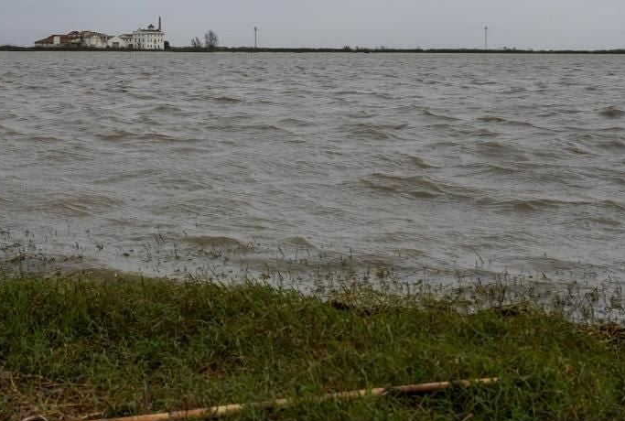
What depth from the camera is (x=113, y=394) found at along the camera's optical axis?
12.2 ft

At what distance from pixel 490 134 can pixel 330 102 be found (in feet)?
33.7

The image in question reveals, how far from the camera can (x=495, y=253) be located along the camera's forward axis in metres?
8.29

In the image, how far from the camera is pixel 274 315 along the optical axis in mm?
5015

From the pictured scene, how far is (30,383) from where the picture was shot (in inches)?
151

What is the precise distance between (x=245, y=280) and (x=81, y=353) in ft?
7.46

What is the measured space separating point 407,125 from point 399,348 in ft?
48.3

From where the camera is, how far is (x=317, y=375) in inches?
160

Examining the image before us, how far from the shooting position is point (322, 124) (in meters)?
18.9

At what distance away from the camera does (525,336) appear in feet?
16.9

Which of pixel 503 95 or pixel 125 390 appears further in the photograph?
pixel 503 95

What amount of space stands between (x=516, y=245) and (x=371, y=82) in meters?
35.4

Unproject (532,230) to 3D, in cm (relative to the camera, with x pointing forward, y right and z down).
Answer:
(925, 233, 17)

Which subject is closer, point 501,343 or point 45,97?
point 501,343

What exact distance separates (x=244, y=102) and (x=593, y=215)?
1718 cm

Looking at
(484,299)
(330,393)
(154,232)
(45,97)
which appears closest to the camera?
(330,393)

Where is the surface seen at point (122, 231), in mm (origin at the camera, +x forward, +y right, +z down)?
(8431, -2057, 227)

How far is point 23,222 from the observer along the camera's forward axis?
28.1 ft

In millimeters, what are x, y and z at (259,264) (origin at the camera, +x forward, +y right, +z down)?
(7421, -510, 489)

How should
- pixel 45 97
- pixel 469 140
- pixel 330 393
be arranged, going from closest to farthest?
pixel 330 393, pixel 469 140, pixel 45 97

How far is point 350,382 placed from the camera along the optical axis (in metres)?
3.97

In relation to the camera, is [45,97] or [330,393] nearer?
[330,393]

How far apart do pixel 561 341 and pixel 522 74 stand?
57.6 meters
